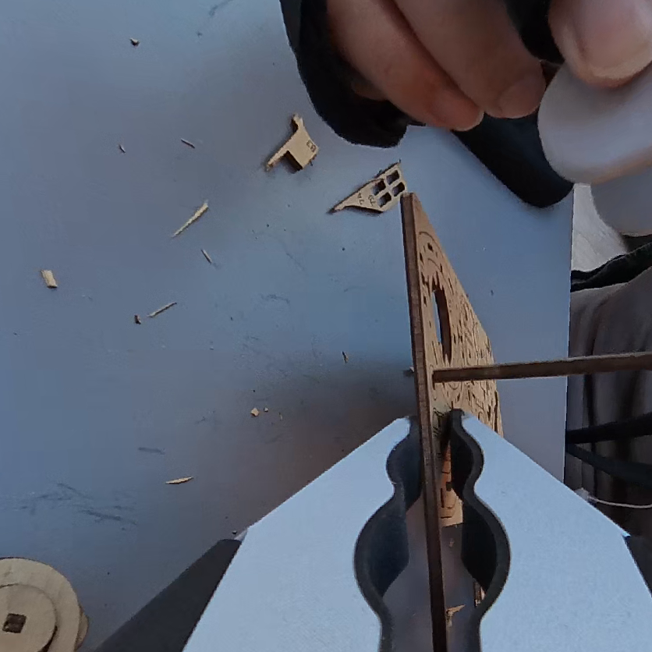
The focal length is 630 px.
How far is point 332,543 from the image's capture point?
0.298 ft

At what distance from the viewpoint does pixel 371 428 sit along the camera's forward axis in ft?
0.80

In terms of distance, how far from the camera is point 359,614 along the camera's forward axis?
76mm

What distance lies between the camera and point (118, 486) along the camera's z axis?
0.18m

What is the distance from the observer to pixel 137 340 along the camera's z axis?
0.635 feet

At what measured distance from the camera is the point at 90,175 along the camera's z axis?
0.20m

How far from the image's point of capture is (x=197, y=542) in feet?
0.61
